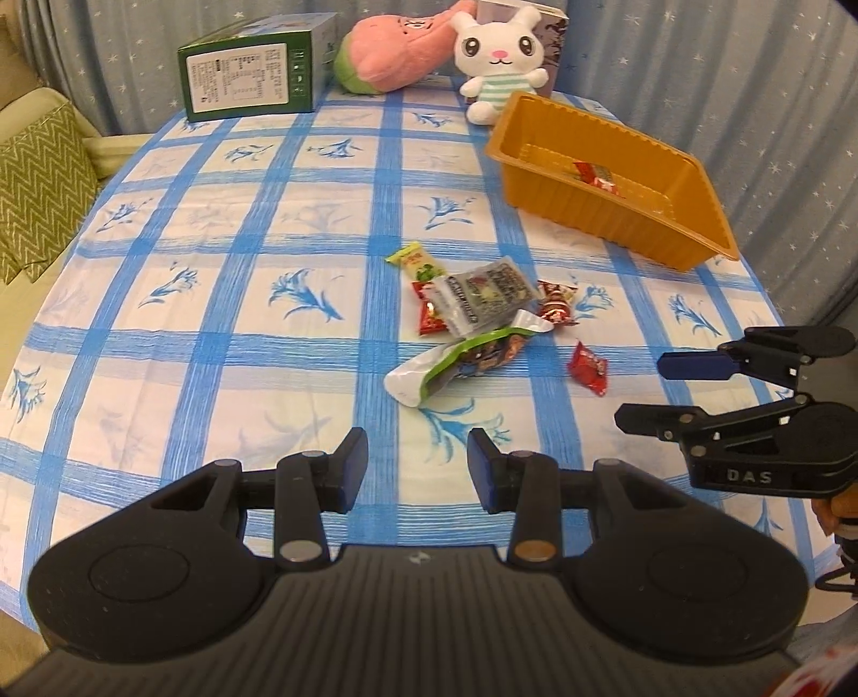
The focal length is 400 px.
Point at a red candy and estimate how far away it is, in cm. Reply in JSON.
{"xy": [590, 370], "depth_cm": 25.9}
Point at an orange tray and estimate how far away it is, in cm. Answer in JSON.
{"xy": [617, 224], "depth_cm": 34.2}
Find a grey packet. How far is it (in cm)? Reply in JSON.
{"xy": [482, 294], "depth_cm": 26.6}
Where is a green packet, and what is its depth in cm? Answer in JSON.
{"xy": [461, 364], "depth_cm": 23.8}
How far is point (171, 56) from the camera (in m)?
0.728
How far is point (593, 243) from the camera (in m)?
0.367
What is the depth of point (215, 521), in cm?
6.4
